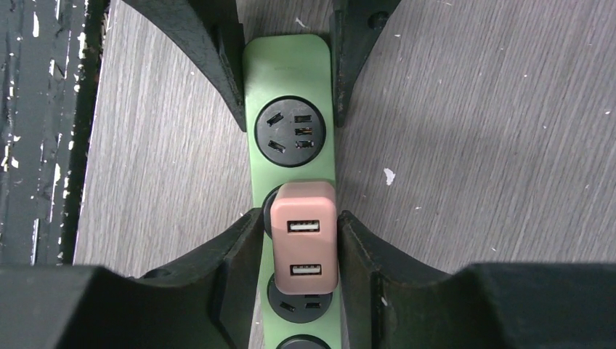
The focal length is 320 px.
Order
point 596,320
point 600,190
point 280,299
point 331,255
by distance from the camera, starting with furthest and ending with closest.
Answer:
point 600,190
point 280,299
point 331,255
point 596,320

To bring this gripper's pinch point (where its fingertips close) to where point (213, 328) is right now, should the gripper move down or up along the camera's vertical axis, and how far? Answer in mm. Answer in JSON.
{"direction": "down", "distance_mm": 17}

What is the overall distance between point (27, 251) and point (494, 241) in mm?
311

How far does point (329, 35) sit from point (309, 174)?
0.084 m

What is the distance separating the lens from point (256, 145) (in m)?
0.166

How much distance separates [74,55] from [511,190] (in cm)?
28.3

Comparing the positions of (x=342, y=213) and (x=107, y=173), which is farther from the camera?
(x=107, y=173)

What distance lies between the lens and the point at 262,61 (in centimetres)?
15.7

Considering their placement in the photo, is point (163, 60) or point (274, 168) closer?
point (274, 168)

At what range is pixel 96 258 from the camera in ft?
0.697

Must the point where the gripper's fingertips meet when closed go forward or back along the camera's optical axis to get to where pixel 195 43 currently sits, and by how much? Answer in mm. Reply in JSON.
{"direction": "back", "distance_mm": 28}

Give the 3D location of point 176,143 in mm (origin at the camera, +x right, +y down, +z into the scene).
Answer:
(-80, -22, 198)

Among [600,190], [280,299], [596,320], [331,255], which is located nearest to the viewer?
[596,320]

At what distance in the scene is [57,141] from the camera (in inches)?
7.96

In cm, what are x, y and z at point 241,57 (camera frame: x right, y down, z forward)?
(-3.2, -6.1, 15.8)

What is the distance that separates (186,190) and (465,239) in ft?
0.594

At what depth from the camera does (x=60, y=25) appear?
0.190m

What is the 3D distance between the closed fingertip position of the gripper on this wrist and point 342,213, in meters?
0.023

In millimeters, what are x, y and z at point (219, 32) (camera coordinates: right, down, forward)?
(-34, -59, 125)

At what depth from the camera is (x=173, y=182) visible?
202 mm

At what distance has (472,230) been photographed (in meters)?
0.197

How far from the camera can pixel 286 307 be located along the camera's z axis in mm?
163

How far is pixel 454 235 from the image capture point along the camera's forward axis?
0.198m

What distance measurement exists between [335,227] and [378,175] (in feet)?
0.256

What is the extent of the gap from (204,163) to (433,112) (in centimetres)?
14.4

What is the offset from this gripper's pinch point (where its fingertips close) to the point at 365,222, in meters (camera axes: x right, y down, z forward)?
(0.042, 0.010, 0.050)

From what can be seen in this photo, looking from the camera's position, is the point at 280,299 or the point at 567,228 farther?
the point at 567,228
